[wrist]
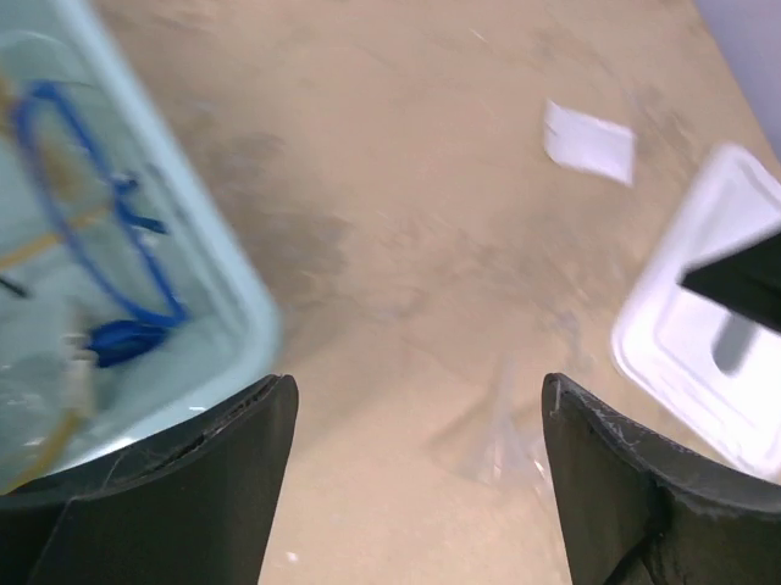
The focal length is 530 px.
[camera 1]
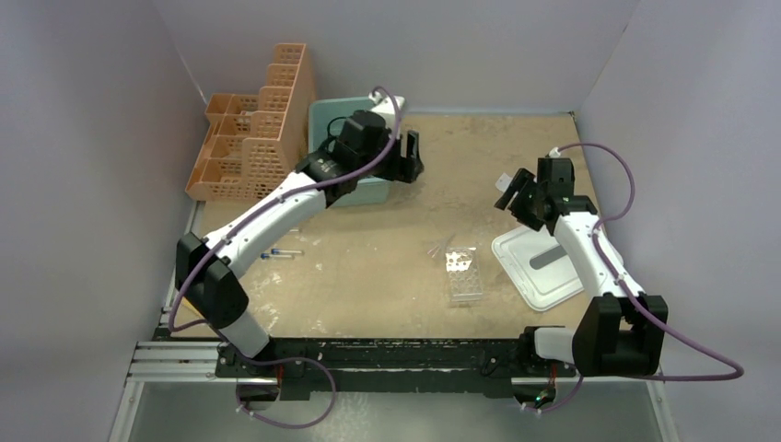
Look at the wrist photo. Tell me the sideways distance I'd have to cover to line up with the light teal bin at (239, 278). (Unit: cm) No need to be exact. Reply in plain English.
For the light teal bin at (239, 278): 9 cm left.

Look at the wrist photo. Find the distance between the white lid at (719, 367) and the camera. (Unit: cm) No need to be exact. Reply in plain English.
Roughly 49 cm from the viewpoint.

